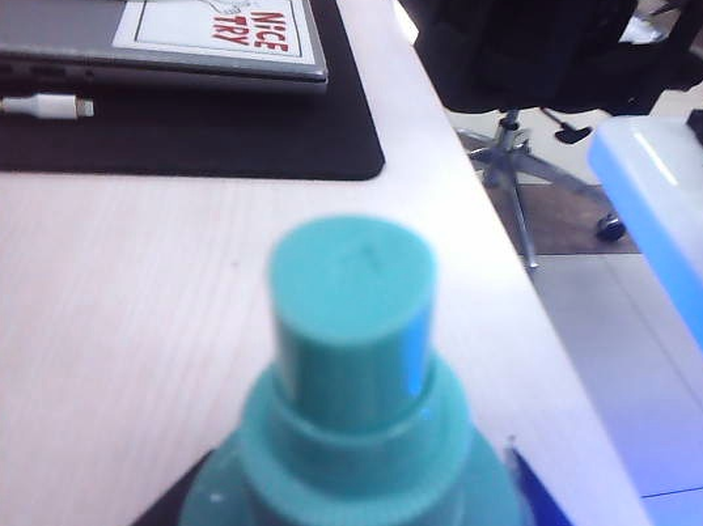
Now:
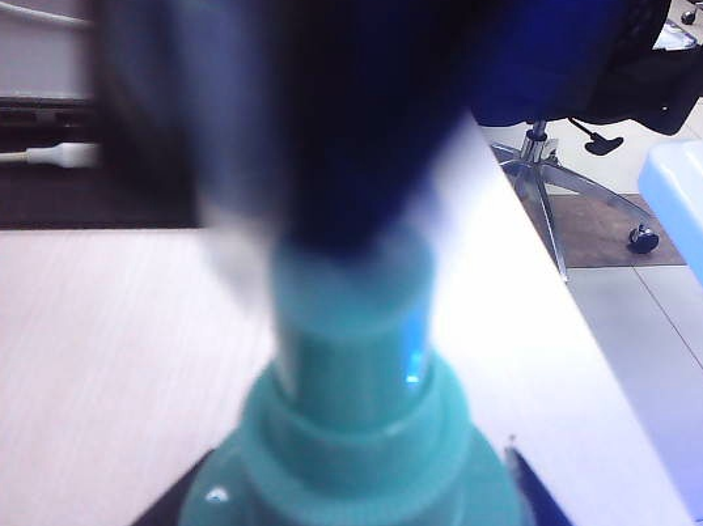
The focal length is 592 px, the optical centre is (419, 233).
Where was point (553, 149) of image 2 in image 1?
[525, 139]
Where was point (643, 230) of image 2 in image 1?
[611, 219]
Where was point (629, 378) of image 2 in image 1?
[593, 361]
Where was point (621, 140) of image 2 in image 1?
[589, 130]
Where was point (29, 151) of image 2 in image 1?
[6, 100]
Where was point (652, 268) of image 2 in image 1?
[619, 256]
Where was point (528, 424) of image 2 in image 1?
[466, 349]
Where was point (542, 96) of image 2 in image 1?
[516, 84]
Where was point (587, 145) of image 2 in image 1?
[556, 134]
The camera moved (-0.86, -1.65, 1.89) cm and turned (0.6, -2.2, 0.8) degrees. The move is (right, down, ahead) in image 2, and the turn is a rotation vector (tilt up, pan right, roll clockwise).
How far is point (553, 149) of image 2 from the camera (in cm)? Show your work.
In image 1: (525, 139)
Lens distortion: small
Without the rotation = (525, 139) rotated by (-0.6, 2.2, -0.8) degrees = (547, 143)
Parallax in x = 547 - 553 = -6 px, too small to triangulate
Estimated depth ~ 132.1 cm
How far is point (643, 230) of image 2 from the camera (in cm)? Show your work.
In image 1: (611, 219)
Lens distortion: small
Without the rotation = (611, 219) rotated by (-0.6, 2.2, -0.8) degrees = (636, 222)
Parallax in y = 222 - 230 = -8 px, too small to triangulate
Estimated depth ~ 134.0 cm
